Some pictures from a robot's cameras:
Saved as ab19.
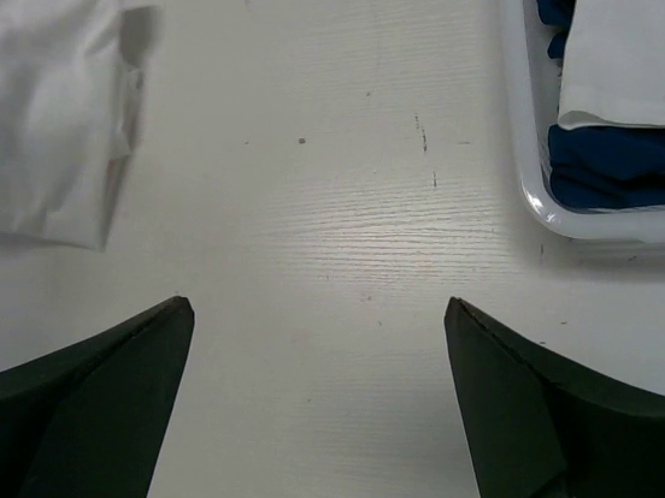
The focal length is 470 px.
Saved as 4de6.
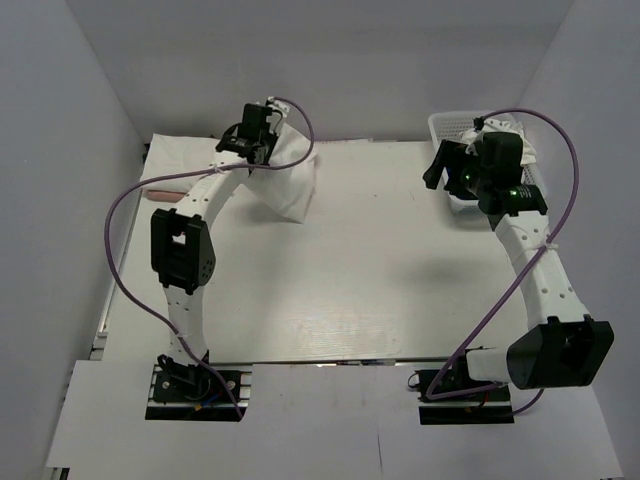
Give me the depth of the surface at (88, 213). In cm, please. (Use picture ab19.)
about 49.1 cm
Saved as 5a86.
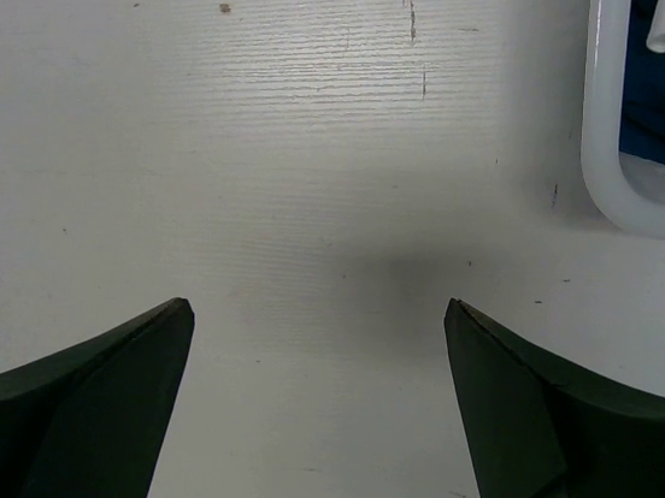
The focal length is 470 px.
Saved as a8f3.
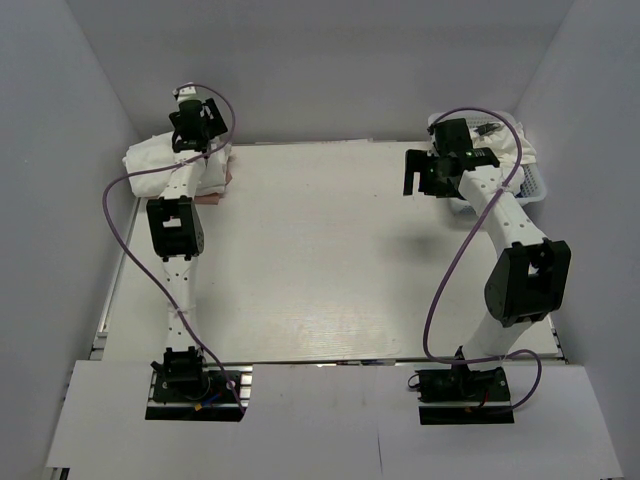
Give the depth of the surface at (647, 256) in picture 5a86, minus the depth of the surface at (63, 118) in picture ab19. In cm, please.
-17.3 cm
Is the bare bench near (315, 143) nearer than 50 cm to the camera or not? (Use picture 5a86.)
yes
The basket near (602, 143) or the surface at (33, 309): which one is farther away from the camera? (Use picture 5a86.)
the surface at (33, 309)
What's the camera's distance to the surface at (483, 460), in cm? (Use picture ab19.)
about 11.2 cm
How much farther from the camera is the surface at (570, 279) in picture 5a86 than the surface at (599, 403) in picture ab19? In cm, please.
22.8 cm
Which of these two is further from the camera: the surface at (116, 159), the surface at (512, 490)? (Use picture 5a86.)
the surface at (116, 159)
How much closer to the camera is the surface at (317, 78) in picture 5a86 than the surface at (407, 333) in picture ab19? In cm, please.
10.2 cm
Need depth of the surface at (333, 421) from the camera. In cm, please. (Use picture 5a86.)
about 34.6 cm
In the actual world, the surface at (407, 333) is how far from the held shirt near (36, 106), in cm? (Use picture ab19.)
about 40.6 cm
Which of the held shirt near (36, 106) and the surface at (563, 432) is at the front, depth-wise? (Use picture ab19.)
the surface at (563, 432)
